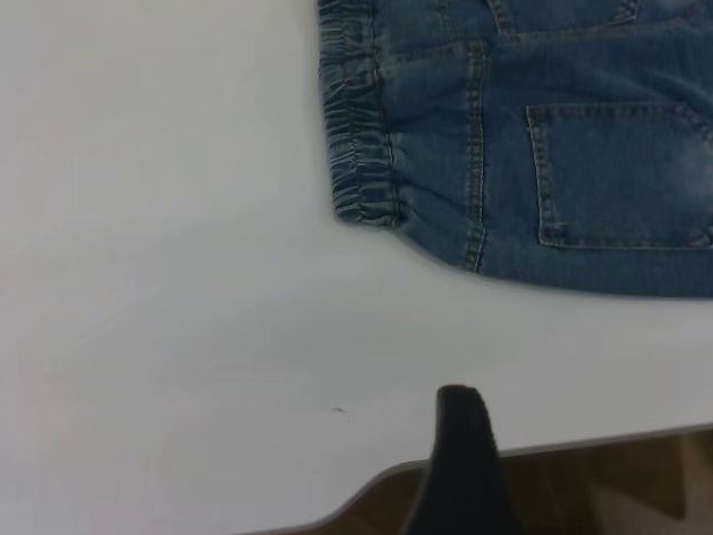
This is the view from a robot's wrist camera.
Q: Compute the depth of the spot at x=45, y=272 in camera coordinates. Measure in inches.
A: 16.5 in
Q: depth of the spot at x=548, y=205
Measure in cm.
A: 44.0 cm
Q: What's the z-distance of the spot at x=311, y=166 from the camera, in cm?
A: 46.7 cm
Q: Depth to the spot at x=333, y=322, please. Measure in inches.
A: 15.8 in
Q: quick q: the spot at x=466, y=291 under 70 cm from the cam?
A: yes
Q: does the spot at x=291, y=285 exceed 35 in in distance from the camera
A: no
